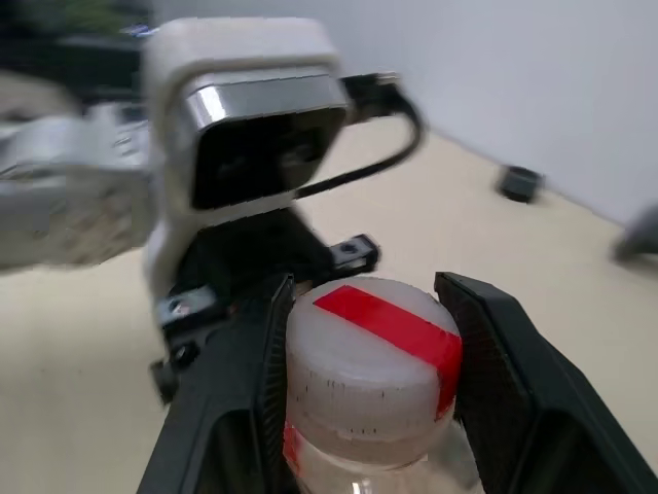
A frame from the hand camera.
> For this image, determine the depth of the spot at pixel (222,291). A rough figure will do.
About 13 centimeters
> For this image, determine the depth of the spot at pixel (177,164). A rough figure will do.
About 11 centimeters
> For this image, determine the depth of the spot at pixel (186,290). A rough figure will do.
About 14 centimeters
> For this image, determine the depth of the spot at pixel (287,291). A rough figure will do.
About 9 centimeters
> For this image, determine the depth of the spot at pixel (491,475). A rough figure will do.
About 7 centimeters
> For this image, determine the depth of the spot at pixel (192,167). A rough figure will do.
About 11 centimeters
